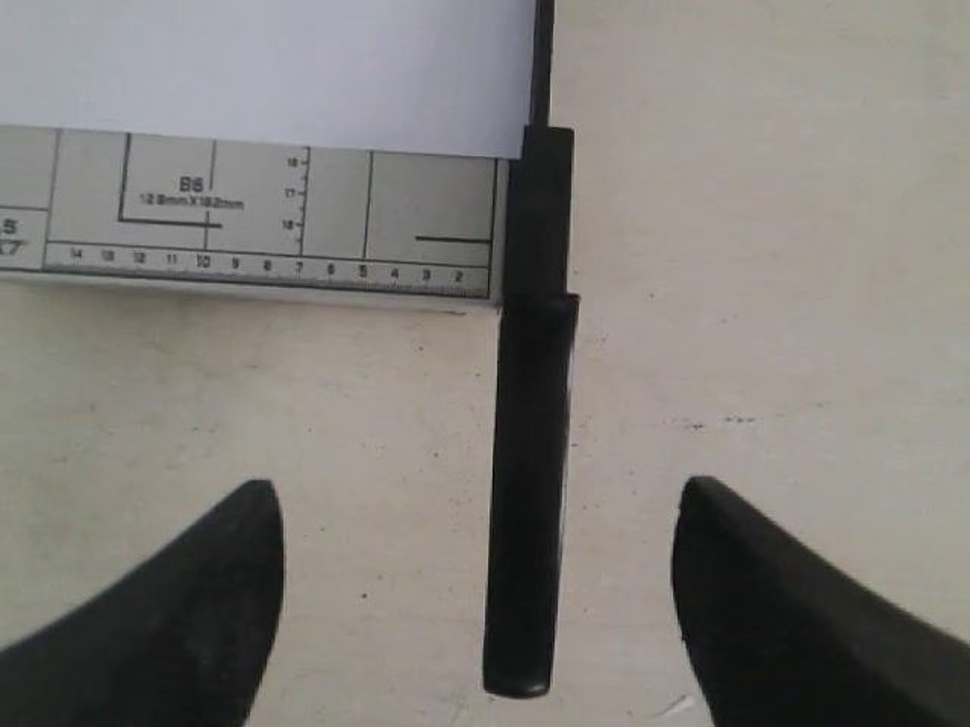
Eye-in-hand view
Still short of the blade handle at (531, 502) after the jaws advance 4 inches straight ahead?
no
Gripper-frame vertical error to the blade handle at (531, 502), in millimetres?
down by 29 millimetres
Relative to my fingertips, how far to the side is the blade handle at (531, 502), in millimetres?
right by 13 millimetres
